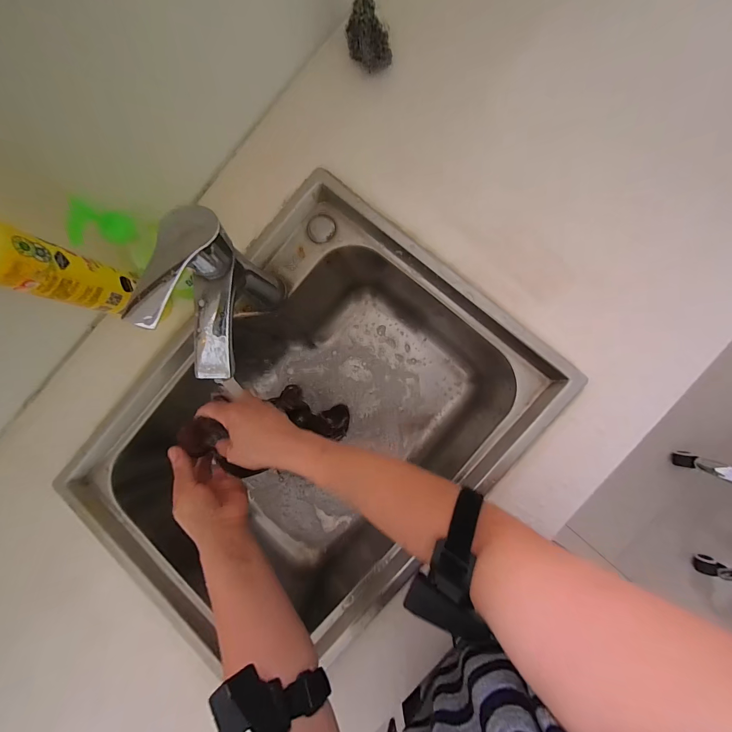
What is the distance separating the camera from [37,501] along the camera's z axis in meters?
0.765

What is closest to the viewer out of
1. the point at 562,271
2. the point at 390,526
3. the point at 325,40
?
the point at 390,526

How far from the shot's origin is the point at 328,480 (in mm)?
322

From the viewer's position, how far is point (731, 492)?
3.235ft

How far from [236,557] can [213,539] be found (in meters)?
0.031

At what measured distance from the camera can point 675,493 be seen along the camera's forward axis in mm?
1072

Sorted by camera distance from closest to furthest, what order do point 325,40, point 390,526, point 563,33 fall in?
point 390,526 < point 325,40 < point 563,33

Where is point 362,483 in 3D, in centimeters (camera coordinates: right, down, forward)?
(-0.4, 11.6, 31.2)

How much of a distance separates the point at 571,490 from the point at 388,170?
475 mm

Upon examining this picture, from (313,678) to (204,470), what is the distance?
249mm

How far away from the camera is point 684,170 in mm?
411

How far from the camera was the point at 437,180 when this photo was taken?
1.383 feet

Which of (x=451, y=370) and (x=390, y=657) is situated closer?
(x=390, y=657)

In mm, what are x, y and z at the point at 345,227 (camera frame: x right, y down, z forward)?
(-27, -189, 429)

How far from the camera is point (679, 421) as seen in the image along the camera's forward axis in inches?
49.79

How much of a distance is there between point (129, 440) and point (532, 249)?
0.610 meters

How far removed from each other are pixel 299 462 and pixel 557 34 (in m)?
0.820

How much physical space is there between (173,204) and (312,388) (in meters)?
0.404

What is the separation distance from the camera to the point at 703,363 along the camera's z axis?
36.6 centimetres

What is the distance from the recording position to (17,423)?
1.567 ft

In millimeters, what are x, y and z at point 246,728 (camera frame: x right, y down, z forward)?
(-85, 257, 223)

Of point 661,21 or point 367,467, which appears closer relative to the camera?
point 367,467

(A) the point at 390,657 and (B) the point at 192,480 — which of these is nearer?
(B) the point at 192,480
